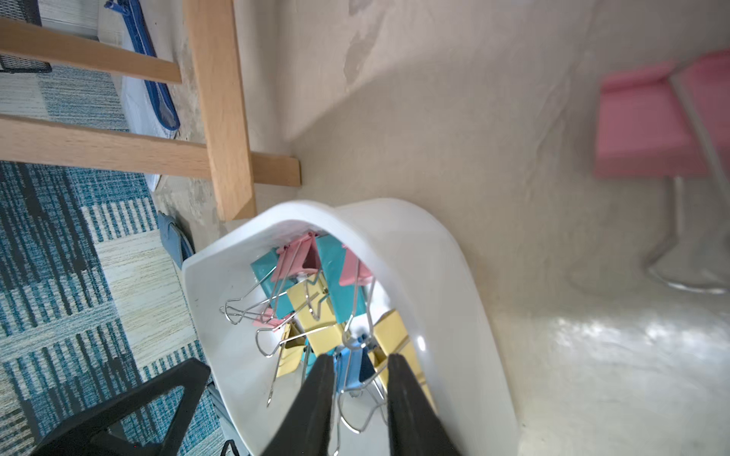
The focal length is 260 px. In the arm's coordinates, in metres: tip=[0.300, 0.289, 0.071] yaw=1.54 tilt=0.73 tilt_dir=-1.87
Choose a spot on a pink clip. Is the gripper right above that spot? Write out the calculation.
Pink clip: at (348, 282)
Spot straight below the gripper: (434, 302)
Gap right in the image: about -0.038 m
Gap up in the image: about 0.008 m
Image right, in the arm's axes = (cos(yaw), sin(yaw)) = (cos(1.54), sin(1.54)) = (0.031, 1.000)
Image up, in the arm's axes = (-sin(yaw), cos(yaw)) = (-1.000, 0.031)
Move = gap right * image right + gap up * image up = -0.038 * (0.031, 1.000) + 0.008 * (-1.000, 0.031) = (-0.009, -0.038) m
Target = tip + move = (0.300, 0.289) + (-0.009, -0.038) = (0.291, 0.251) m
Length of the move = sqrt((-0.009)^2 + (-0.038)^2) = 0.039 m
Lined up (within 0.02 m)? 0.039 >= 0.02, so no
